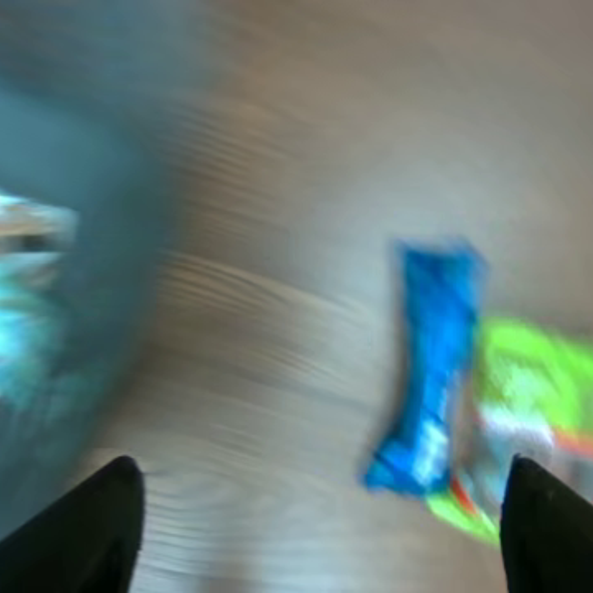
To bring the tool in line with the glossy blue packet at 443,272, nudge it right.
Only counting the approach direction, the glossy blue packet at 443,272 is forward of the fingertip plane by 28.9 cm.
The straight-line distance between the gripper tips and the green packet at 569,389 is 35.0 cm.
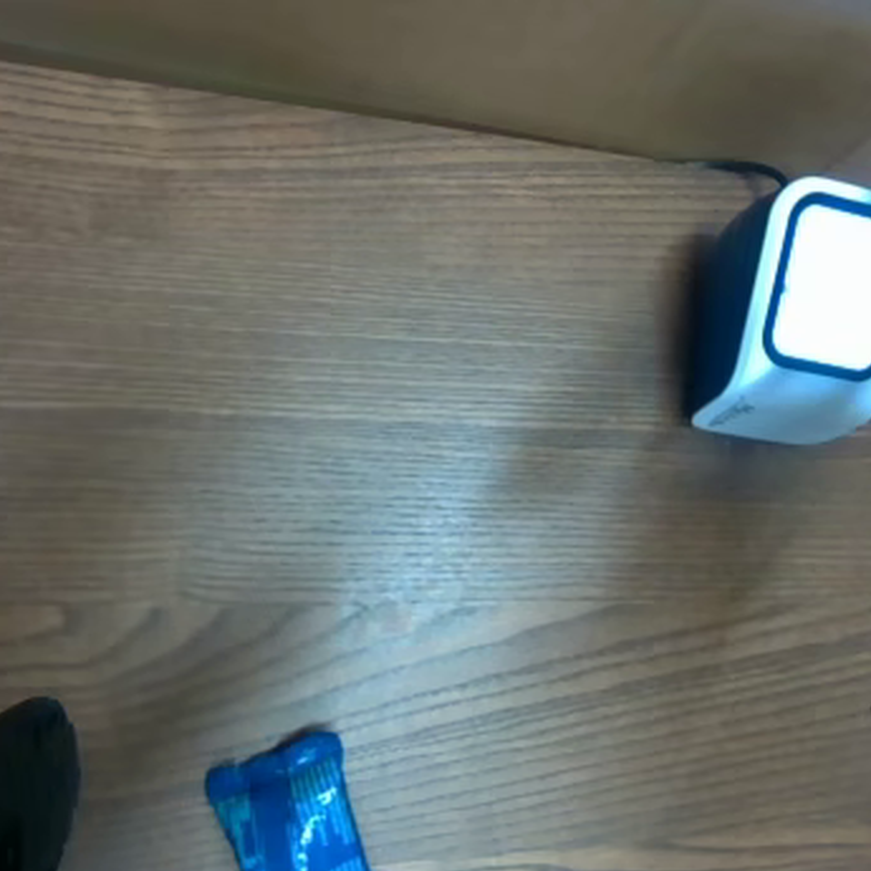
To bring the tool in line with the blue packet at 276,796, nudge it left.
Only counting the approach direction, the blue packet at 276,796 is forward of the fingertip plane by 18.1 cm.
